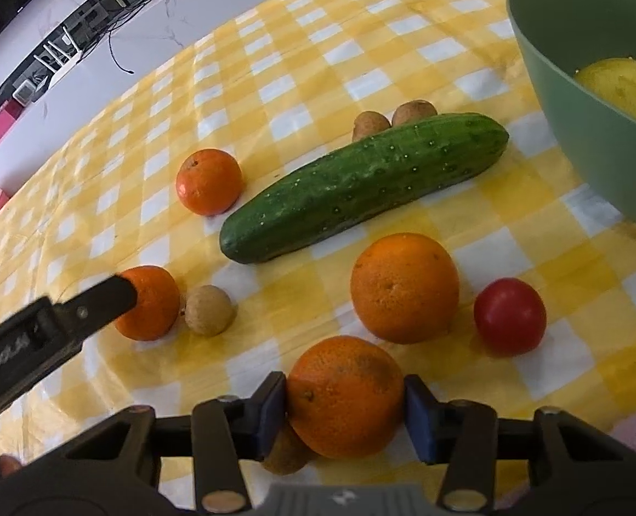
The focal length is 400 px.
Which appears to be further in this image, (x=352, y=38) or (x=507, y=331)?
(x=352, y=38)

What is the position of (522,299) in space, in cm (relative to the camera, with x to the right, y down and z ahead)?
(7.5, 1.5, 13.8)

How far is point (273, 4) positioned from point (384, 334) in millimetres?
453

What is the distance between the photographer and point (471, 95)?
22.9 centimetres

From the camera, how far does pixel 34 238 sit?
0.40m

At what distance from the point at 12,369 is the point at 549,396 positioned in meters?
0.19

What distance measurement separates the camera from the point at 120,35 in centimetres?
130.4

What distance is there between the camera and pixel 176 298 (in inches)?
8.96

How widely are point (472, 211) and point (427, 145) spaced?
39 millimetres

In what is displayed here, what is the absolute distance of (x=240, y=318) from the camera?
0.699 ft

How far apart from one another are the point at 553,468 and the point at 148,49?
1.75m

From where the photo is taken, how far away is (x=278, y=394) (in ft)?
0.39

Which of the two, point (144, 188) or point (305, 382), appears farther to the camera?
point (144, 188)

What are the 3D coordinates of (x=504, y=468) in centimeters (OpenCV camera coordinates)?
(6.2, 6.9, 11.4)

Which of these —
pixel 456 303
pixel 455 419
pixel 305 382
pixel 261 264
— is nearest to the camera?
pixel 455 419

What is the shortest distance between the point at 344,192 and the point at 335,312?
0.184ft

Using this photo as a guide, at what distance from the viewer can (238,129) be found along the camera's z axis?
0.31m

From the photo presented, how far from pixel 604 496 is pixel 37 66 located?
214.5 centimetres

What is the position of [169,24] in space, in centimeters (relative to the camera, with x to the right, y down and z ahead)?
(-58.8, -91.7, 134.7)

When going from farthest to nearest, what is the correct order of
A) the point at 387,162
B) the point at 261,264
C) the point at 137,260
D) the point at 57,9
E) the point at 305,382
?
1. the point at 57,9
2. the point at 137,260
3. the point at 261,264
4. the point at 387,162
5. the point at 305,382

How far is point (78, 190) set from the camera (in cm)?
38.7

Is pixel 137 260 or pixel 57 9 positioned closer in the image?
pixel 137 260

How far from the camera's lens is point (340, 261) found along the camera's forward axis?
0.674 feet
